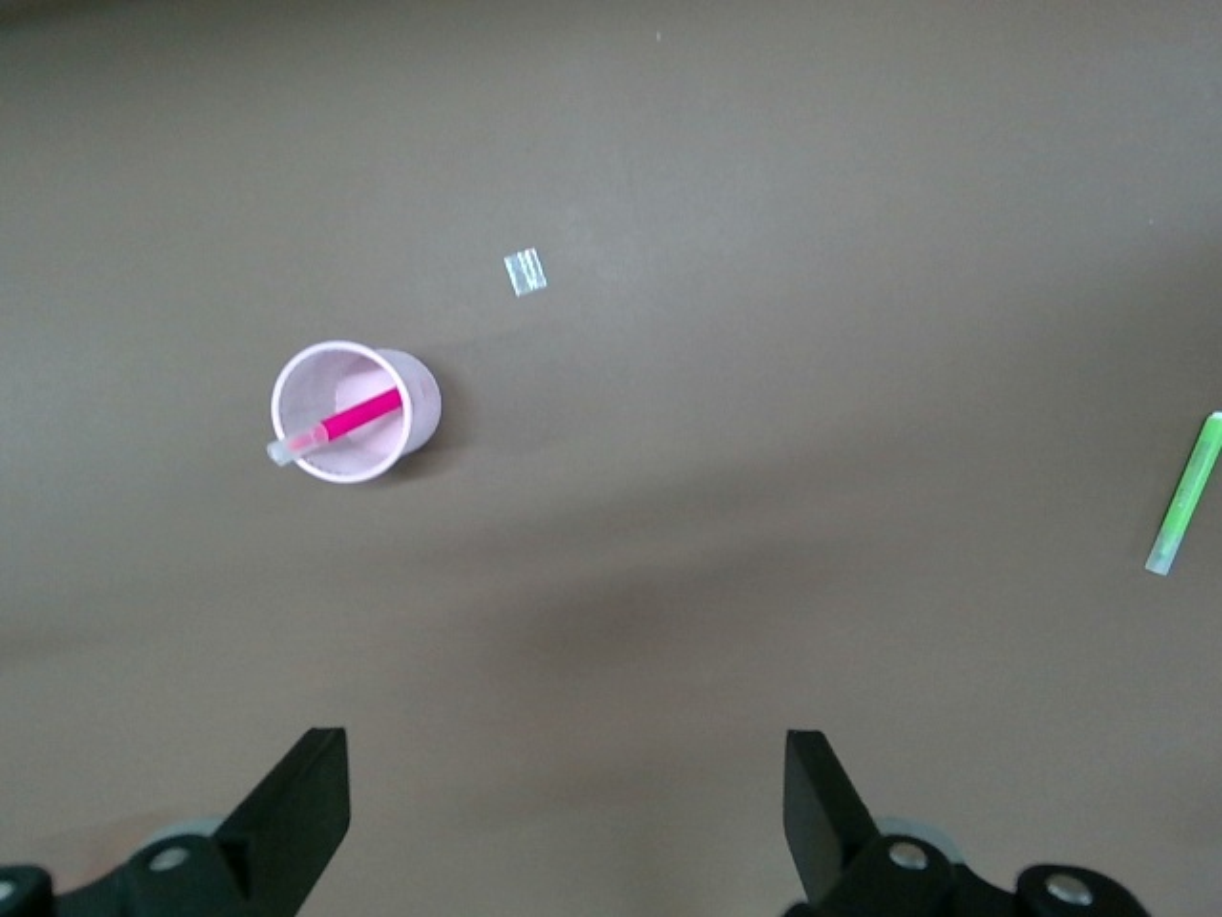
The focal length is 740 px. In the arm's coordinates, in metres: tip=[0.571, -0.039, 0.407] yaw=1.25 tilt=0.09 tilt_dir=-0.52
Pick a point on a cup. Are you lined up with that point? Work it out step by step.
Cup: at (417, 394)
Where the gripper would land: (613, 453)
Offset right in the image: about -0.131 m
Offset up in the image: about 0.052 m
Image right, in the arm's axes = (cos(yaw), sin(yaw)) = (cos(1.25), sin(1.25)) = (0.315, 0.949)
Image up, in the arm's axes = (-sin(yaw), cos(yaw)) = (-0.949, 0.315)
Move = offset right * image right + offset up * image up = -0.131 * (0.315, 0.949) + 0.052 * (-0.949, 0.315) = (-0.091, -0.108) m
Target = tip + move = (0.571, -0.039) + (-0.091, -0.108) = (0.480, -0.147) m
Length of the move = sqrt((-0.091)^2 + (-0.108)^2) = 0.141 m
Lined up (within 0.02 m)? 0.141 >= 0.02, so no
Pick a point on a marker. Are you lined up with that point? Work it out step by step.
Marker: at (356, 419)
Where the gripper would land: (613, 453)
Offset right in the image: about -0.174 m
Offset up in the image: about 0.037 m
Image right, in the arm's axes = (cos(yaw), sin(yaw)) = (cos(1.25), sin(1.25)) = (0.315, 0.949)
Image up, in the arm's axes = (-sin(yaw), cos(yaw)) = (-0.949, 0.315)
Move = offset right * image right + offset up * image up = -0.174 * (0.315, 0.949) + 0.037 * (-0.949, 0.315) = (-0.090, -0.153) m
Target = tip + move = (0.571, -0.039) + (-0.090, -0.153) = (0.481, -0.192) m
Length of the move = sqrt((-0.090)^2 + (-0.153)^2) = 0.178 m
Lined up (within 0.02 m)? 0.178 >= 0.02, so no
